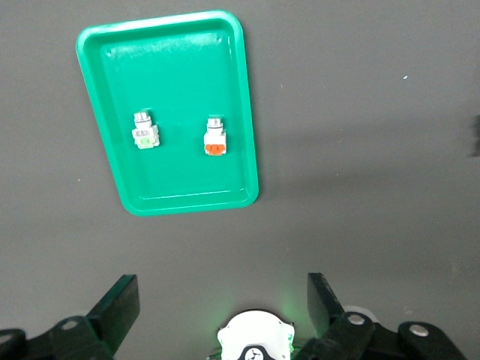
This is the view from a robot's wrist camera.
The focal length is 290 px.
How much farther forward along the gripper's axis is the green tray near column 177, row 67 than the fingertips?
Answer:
Approx. 34.3 cm.
